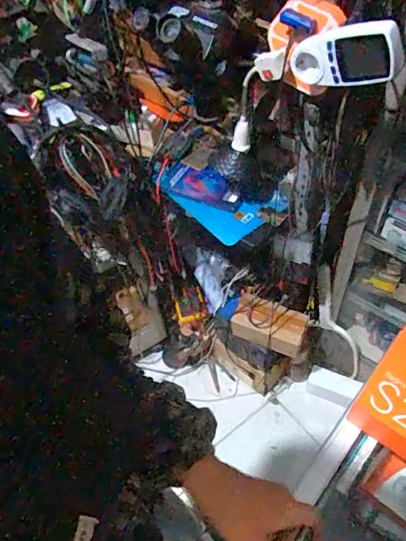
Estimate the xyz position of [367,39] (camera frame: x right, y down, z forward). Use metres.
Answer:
(0.221, -0.305, 0.580)

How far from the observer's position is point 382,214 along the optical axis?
1.03 metres

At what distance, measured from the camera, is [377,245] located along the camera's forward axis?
108.8 centimetres

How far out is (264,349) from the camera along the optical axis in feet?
4.22

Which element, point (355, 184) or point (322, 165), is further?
point (355, 184)

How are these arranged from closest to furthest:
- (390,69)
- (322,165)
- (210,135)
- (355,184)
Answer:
1. (390,69)
2. (322,165)
3. (355,184)
4. (210,135)

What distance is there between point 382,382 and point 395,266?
80.4 cm

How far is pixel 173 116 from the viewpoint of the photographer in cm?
123.7

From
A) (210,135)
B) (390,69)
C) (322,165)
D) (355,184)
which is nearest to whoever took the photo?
(390,69)

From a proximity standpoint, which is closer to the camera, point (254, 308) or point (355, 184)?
point (355, 184)

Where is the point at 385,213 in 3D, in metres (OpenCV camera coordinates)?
(0.446, -0.137, 1.030)

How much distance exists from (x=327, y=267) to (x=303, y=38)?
0.64 meters

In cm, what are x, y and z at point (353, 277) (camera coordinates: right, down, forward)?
(44.9, 2.2, 125.0)

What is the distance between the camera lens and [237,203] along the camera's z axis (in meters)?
1.02

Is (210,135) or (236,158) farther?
(210,135)

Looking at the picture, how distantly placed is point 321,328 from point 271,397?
0.34 meters

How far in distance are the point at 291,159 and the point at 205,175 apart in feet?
0.73

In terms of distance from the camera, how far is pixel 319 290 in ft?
4.07

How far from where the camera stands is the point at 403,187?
3.196 ft

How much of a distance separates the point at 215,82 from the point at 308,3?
11.46 inches

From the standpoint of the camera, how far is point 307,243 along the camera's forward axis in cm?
101.3

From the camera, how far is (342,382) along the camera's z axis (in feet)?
4.59

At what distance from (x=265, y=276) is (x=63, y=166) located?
626 mm
